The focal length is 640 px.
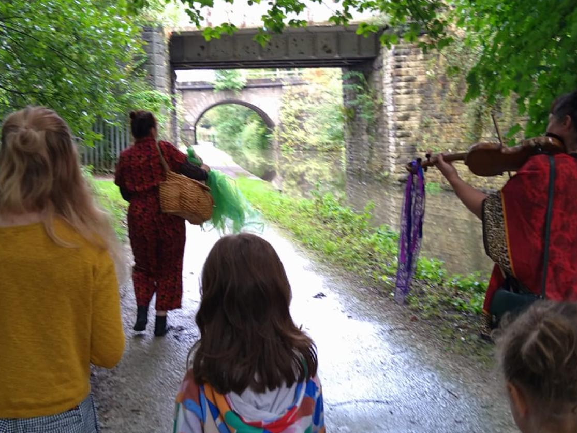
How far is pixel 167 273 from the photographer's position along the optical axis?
16.9 ft

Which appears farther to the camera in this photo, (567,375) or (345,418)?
(345,418)

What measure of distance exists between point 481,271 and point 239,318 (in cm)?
758

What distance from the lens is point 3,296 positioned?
1.90 meters

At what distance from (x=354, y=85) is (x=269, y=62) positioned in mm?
3644

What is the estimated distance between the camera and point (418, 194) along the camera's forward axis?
410cm

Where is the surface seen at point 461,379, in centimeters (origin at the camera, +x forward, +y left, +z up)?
(454, -124, -116)

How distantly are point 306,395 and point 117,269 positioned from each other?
75cm

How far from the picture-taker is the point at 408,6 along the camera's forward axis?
664cm

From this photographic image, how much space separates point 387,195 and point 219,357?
1645 cm

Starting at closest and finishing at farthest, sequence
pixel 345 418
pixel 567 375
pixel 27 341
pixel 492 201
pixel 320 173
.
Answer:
pixel 567 375 → pixel 27 341 → pixel 492 201 → pixel 345 418 → pixel 320 173

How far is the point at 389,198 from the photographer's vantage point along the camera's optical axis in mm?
17529

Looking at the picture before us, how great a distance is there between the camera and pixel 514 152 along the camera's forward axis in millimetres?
3211

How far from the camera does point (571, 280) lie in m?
2.90

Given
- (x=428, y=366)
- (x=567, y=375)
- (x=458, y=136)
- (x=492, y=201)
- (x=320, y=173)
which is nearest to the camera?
(x=567, y=375)

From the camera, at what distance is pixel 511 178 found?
3.07m

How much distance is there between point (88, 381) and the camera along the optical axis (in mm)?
2105

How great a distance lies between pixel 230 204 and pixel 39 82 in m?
1.95

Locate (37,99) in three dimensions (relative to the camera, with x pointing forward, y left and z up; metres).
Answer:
(5.41, 2.12, 0.98)

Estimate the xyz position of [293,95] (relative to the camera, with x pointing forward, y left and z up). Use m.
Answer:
(35.82, -0.26, 6.79)

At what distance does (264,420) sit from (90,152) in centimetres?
1649

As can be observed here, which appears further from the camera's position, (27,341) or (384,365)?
(384,365)

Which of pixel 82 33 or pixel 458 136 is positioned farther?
pixel 458 136
